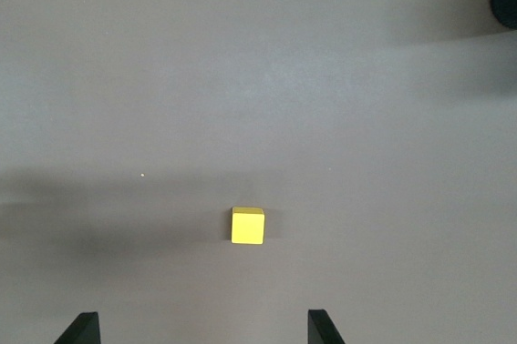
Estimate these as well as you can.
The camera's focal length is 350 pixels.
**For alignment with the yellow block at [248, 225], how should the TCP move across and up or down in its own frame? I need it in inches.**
right by 1.8 in; down by 1.6 in

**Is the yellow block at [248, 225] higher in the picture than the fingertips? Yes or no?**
yes

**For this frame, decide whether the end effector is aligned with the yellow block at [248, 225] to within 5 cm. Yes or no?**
no

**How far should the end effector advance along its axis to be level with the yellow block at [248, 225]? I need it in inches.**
15.0 in

